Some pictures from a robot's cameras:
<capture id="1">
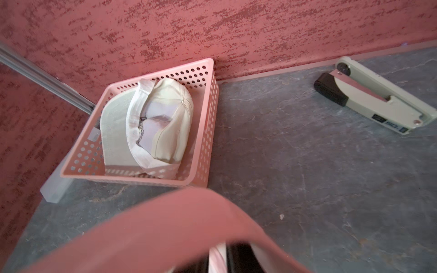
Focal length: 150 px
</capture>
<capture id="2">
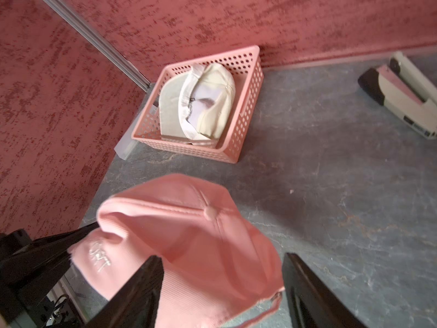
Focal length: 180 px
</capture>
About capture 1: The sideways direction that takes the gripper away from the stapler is left.
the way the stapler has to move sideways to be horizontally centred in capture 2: left.
